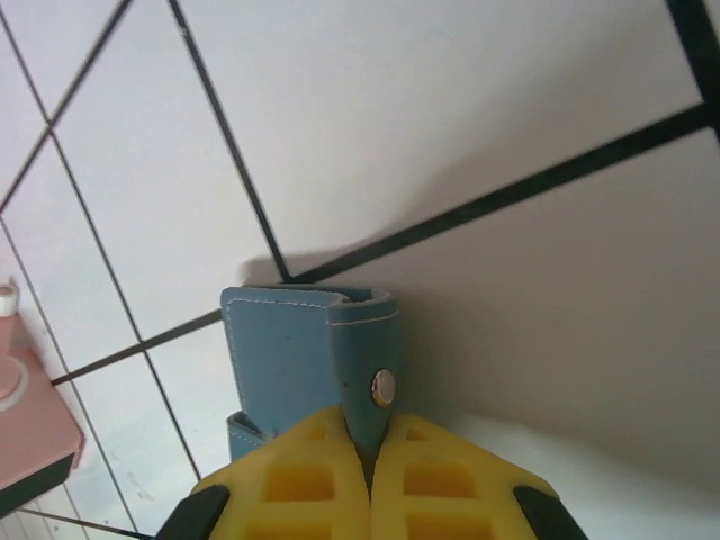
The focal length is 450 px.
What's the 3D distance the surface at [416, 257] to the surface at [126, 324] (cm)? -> Close to 14.9 centimeters.
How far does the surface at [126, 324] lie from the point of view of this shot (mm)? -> I'd estimate 191 millimeters.
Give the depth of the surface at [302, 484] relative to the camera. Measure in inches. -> Looks like 2.8 inches.
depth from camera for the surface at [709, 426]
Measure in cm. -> 7.5 centimeters, roughly.
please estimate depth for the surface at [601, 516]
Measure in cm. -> It's 9.0 centimeters away.
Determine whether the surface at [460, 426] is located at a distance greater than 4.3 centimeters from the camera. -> Yes
